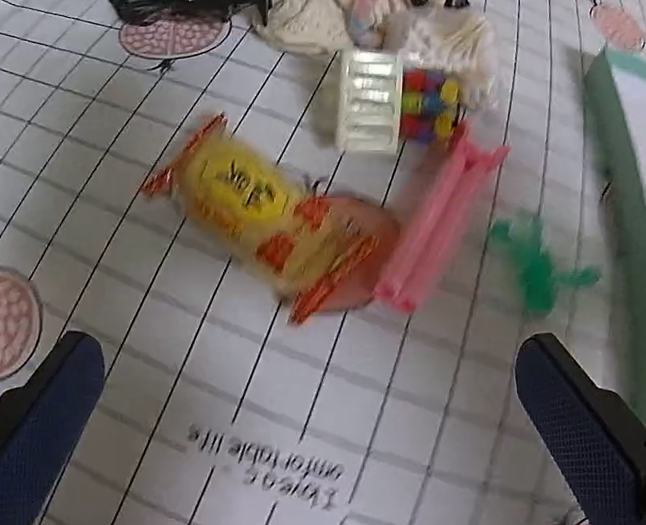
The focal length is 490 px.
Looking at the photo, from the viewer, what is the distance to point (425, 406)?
21.0 cm

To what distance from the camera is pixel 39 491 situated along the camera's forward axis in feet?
0.237

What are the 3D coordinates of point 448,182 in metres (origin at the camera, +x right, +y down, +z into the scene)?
(0.060, -0.037, 0.227)

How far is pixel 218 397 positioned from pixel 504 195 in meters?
0.182

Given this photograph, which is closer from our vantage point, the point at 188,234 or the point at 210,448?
the point at 210,448

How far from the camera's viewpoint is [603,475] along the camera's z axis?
7.1 centimetres

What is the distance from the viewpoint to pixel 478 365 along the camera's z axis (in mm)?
219

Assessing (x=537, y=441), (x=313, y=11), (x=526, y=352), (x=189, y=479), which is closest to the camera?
(x=526, y=352)

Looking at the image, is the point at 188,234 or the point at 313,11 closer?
the point at 188,234

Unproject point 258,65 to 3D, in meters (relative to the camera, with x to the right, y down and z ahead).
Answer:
(-0.038, -0.116, 0.271)

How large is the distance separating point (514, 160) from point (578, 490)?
225mm

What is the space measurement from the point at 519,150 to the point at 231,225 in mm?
178

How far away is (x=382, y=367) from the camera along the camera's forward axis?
21.4cm

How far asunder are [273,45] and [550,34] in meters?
0.220

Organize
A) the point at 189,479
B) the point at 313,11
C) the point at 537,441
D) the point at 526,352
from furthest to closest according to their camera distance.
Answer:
the point at 313,11, the point at 537,441, the point at 189,479, the point at 526,352

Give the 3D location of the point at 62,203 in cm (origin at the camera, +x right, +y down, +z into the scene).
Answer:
(-13.1, -2.7, 22.1)

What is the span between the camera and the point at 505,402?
21.4cm

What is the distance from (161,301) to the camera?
211 mm

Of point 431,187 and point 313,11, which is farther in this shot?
point 313,11

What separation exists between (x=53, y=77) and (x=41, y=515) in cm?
24.0

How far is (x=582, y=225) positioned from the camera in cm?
25.8

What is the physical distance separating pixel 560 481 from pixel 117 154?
0.277 metres

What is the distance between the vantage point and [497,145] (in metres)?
0.271
